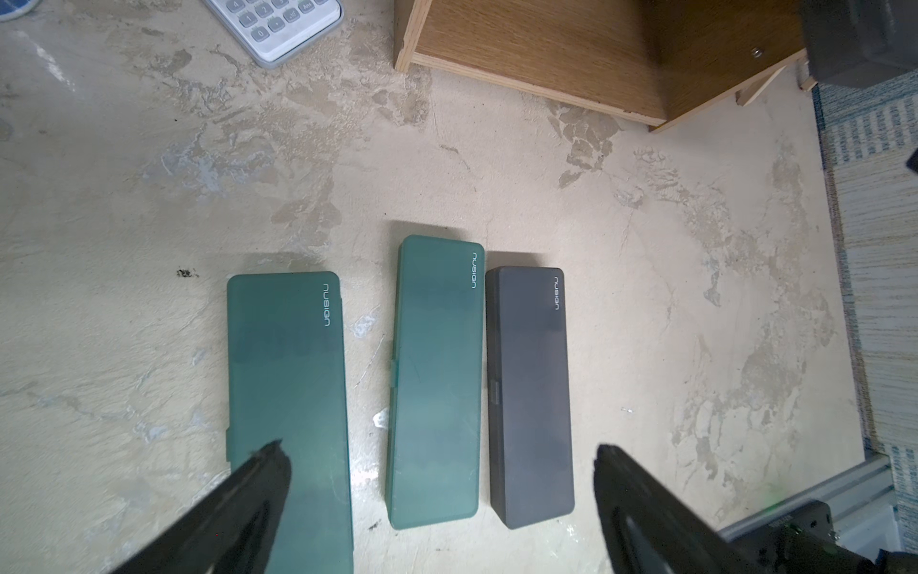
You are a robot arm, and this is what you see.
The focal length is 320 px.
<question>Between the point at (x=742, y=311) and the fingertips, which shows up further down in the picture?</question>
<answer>The fingertips.</answer>
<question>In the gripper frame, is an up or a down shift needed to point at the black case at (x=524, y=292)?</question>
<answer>Down.</answer>
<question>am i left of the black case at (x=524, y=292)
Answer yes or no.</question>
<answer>Yes.</answer>
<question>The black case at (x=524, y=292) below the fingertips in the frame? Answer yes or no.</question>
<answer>No.</answer>
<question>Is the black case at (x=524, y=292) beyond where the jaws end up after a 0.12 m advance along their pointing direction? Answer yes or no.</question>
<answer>Yes.</answer>
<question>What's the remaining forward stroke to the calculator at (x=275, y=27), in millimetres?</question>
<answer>~217 mm.</answer>
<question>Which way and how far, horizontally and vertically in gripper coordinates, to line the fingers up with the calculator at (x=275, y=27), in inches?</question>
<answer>4.7 in left, 5.3 in up.</answer>
